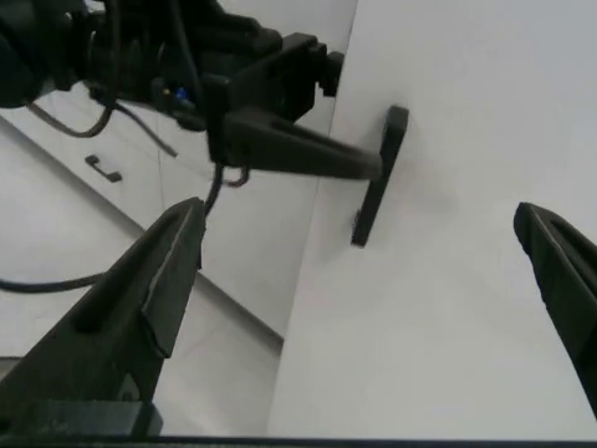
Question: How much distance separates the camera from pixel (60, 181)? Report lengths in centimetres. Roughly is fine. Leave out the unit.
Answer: 118

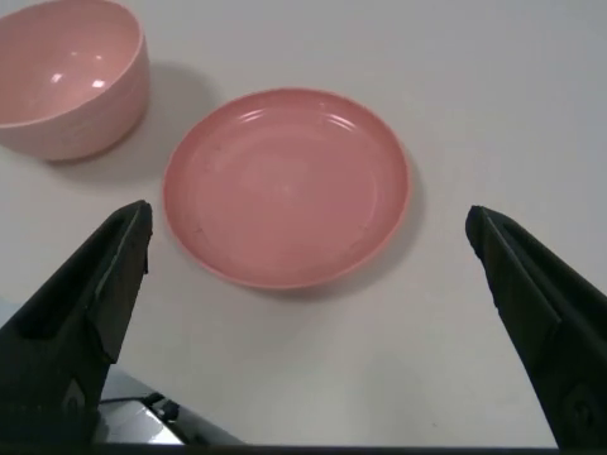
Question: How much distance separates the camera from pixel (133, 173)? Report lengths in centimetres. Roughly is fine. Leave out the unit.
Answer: 33

